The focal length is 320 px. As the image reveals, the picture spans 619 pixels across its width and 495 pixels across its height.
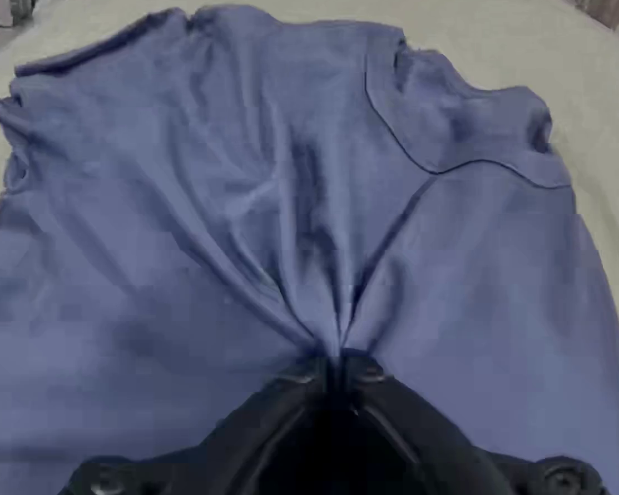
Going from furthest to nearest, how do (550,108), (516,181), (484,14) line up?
(484,14), (550,108), (516,181)

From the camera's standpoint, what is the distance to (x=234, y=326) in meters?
0.108

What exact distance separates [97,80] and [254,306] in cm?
19.2

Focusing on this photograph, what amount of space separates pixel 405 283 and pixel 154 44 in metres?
0.218

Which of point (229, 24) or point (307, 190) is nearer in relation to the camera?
point (307, 190)

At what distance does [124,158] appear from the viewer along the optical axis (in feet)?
0.434

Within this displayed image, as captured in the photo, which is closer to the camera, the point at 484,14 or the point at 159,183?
the point at 159,183

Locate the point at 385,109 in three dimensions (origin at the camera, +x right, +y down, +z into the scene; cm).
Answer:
(3.7, -6.8, 14.2)

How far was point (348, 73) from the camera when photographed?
14.9 cm

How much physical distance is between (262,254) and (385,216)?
49 mm

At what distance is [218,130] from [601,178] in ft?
0.770

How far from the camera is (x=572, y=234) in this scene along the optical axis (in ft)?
0.385

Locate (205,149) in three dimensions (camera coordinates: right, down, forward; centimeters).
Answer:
(-4.8, -4.3, 13.4)

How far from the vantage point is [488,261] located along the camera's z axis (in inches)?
4.39

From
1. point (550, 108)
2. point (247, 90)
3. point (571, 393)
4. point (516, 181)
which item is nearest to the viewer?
point (571, 393)

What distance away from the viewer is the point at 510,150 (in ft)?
0.414

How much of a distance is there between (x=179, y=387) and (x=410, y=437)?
0.249ft

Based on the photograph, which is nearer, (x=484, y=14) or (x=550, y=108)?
(x=550, y=108)

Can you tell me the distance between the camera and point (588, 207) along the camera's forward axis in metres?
0.134

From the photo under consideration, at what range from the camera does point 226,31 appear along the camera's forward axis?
16.0cm

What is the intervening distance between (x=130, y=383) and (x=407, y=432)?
9.3 centimetres

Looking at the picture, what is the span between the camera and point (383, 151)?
0.133m

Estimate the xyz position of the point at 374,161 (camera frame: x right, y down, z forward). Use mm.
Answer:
(28, -37, 131)
